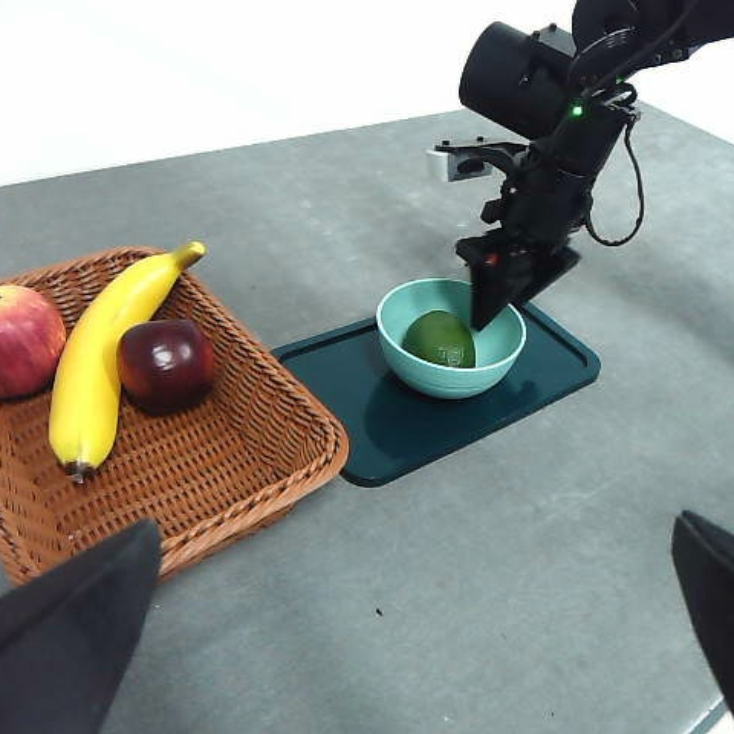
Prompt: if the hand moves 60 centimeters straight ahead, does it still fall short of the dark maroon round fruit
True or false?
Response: False.

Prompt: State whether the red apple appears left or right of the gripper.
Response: Left.

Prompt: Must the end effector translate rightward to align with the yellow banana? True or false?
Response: False.

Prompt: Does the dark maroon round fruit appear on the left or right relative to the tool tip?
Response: Left.

